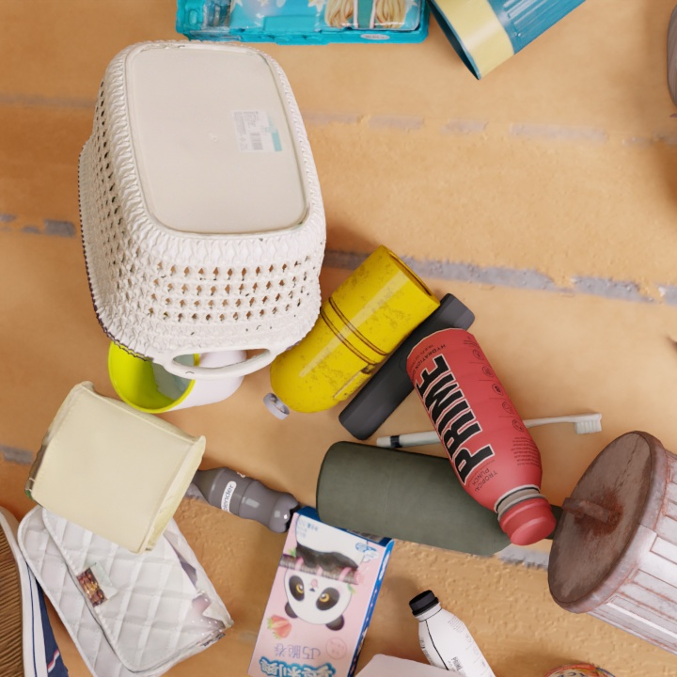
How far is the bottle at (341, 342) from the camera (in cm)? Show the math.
Endpoints: (410, 269), (272, 413)
Actual size ≈ 16.7 cm
Size in the image = √((410 − 272)² + (413 − 269)²) = 199 px
Focal length ≈ 860 px
Distance from the camera = focal length × actual size / size in the image = 860 × 16.7 / 199 = 72.2 cm
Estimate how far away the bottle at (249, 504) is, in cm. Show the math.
Endpoints: (193, 476), (291, 516)
Actual size ≈ 9.4 cm
Size in the image = √((291 − 193)² + (516 − 476)²) = 106 px
Distance from the camera = focal length × actual size / size in the image = 860 × 9.4 / 106 = 76.3 cm
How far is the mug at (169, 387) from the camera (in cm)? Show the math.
Endpoints: (107, 373), (242, 381)
Actual size ≈ 11.6 cm
Size in the image = √((242 − 107)² + (381 − 373)²) = 135 px
Distance from the camera = focal length × actual size / size in the image = 860 × 11.6 / 135 = 73.9 cm
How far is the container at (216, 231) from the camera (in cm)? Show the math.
Endpoints: (201, 42), (201, 379)
Actual size ≈ 26.1 cm
Size in the image = 379 − 42 = 337 px
Distance from the camera = focal length × actual size / size in the image = 860 × 26.1 / 337 = 66.6 cm
